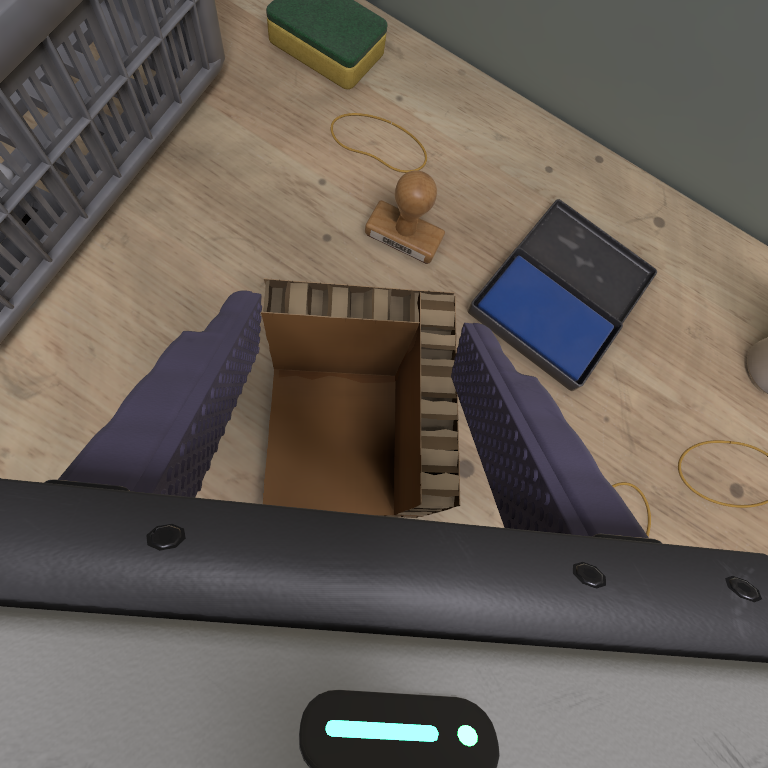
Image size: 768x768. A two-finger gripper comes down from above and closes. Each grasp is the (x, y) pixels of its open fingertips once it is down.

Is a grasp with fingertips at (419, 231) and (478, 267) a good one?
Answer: No

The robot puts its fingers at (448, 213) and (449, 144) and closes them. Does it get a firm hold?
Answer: No

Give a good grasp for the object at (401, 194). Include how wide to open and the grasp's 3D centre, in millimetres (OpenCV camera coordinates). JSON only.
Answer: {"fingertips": [[370, 182], [456, 227]], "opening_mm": 75, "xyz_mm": [23, -138, 411]}

